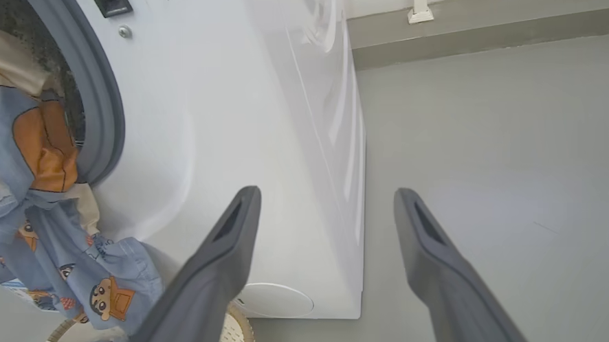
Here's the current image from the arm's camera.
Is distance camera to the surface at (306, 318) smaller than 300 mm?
Nope.
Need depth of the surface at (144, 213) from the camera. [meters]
0.36 m.
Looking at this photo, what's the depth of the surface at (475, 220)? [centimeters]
53 cm.
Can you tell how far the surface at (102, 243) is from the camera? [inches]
14 in.
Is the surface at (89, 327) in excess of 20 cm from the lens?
Yep.
